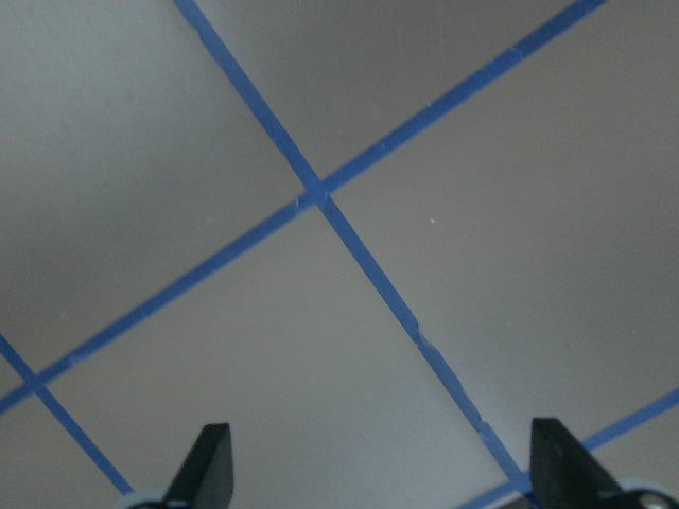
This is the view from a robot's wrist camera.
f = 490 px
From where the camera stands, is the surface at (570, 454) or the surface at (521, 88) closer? the surface at (570, 454)
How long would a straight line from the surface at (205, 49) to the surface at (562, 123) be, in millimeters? 210 mm
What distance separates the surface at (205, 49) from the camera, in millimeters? 286 mm
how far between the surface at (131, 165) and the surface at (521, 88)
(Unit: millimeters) 236 mm
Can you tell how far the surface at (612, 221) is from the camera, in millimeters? 291 mm
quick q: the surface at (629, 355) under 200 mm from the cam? no
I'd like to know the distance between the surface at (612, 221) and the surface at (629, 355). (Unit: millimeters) 88 mm
